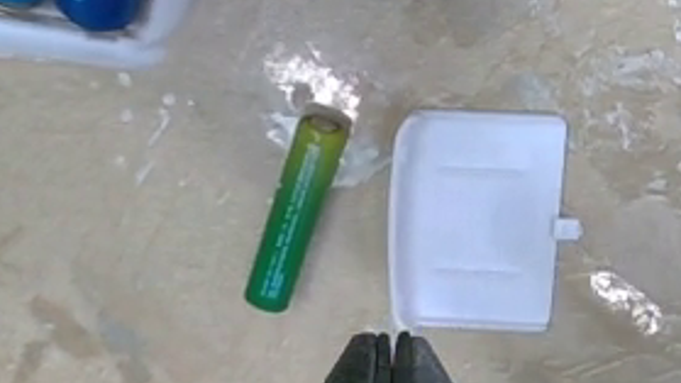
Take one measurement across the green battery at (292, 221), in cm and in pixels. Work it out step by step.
True span ≈ 4.5 cm
Edges: (263, 309), (330, 108)
Apparent span = √((330 - 263)² + (309 - 108)²) = 212 px
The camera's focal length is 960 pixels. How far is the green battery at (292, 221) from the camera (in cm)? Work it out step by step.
Distance from the camera = focal length · true span / apparent span = 960 · 4.5 / 212 = 20.4 cm
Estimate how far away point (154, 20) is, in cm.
11.3
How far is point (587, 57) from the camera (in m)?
0.194
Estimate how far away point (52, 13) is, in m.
0.112
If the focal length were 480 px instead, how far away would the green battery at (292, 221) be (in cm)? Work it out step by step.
Distance from the camera = focal length · true span / apparent span = 480 · 4.5 / 212 = 10.2 cm
